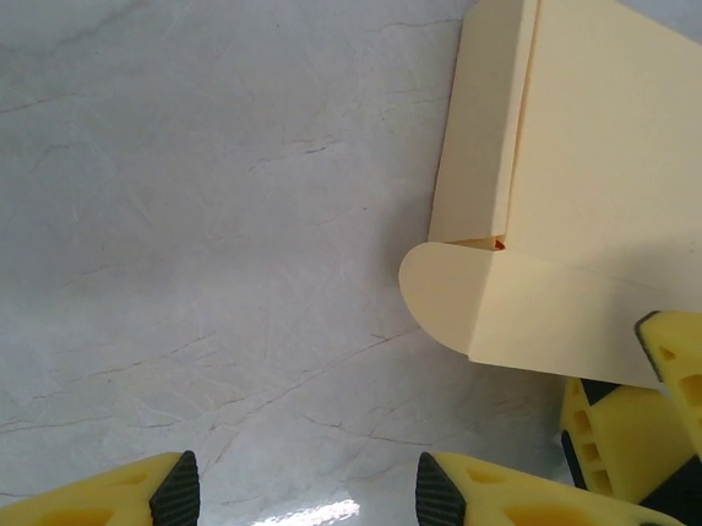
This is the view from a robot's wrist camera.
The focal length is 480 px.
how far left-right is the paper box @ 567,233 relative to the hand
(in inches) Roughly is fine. 4 in right.
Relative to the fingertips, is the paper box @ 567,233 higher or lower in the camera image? Higher.
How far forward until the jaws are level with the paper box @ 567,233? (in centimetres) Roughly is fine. 10 cm.
